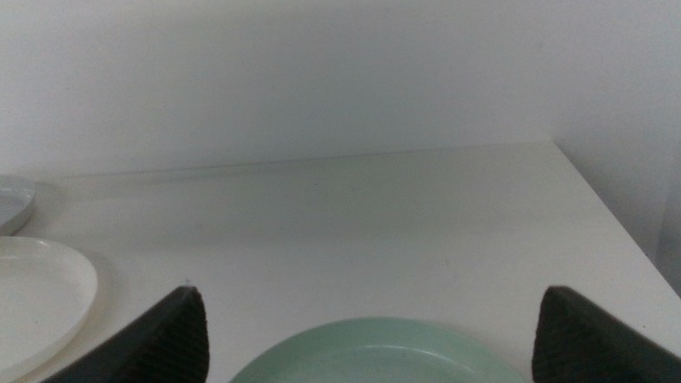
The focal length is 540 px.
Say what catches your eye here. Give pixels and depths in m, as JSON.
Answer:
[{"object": "mint bowl", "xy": [371, 358], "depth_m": 0.352}]

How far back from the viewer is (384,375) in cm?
33.9

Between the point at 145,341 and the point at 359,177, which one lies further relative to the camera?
the point at 359,177

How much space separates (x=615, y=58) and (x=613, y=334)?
590 millimetres

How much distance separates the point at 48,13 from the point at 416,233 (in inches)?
17.96

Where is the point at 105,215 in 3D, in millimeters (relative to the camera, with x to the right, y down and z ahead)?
(-249, 25, 574)

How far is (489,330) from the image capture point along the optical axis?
0.373 meters

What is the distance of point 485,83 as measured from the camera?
613 mm

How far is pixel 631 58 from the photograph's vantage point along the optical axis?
23.53 inches

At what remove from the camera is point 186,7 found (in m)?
0.579

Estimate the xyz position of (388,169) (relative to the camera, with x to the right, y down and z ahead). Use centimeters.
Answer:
(5.5, -2.5, 61.7)

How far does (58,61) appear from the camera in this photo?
1.990 feet

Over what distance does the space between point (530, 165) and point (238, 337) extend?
379 mm

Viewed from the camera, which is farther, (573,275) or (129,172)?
(129,172)

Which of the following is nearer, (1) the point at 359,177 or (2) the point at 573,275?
(2) the point at 573,275

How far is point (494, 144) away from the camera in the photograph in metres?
0.652

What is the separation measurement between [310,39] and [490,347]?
0.380 metres

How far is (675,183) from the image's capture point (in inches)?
25.48
